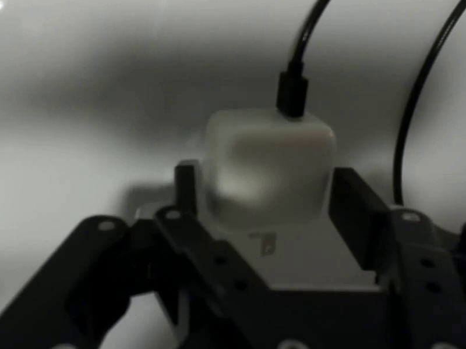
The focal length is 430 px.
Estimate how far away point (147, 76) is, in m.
0.16
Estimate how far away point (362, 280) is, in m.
0.25
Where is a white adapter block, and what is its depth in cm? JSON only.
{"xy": [269, 166], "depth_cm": 15.3}
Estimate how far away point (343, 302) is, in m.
0.09
